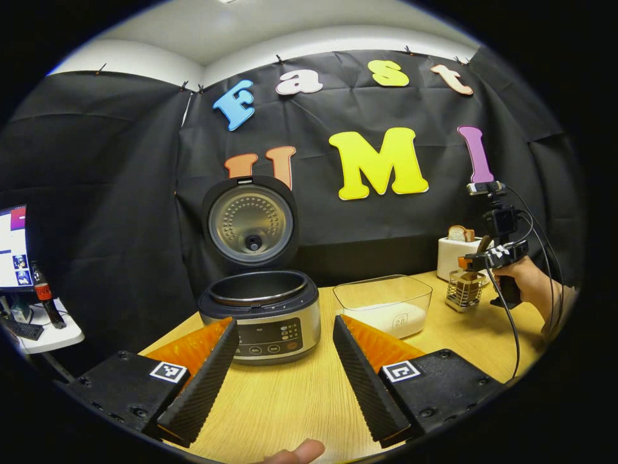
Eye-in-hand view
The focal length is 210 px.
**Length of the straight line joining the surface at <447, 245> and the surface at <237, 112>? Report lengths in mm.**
About 1070 millimeters

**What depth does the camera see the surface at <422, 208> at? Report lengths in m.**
About 0.650 meters

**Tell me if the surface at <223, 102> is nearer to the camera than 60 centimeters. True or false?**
False

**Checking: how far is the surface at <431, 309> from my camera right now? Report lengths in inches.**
About 16.2 inches

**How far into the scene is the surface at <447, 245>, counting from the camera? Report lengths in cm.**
About 56.3 centimeters

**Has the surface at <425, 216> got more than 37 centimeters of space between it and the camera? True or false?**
True

